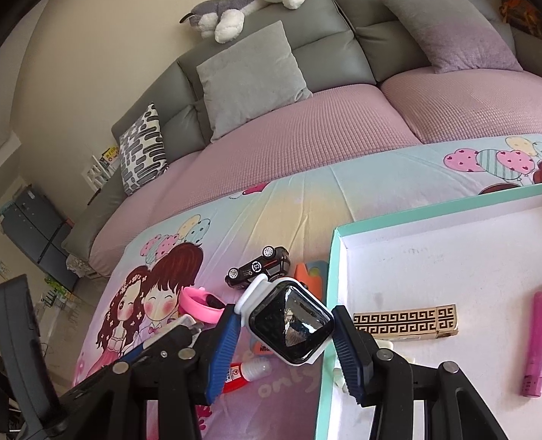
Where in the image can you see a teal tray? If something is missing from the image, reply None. (331, 270)
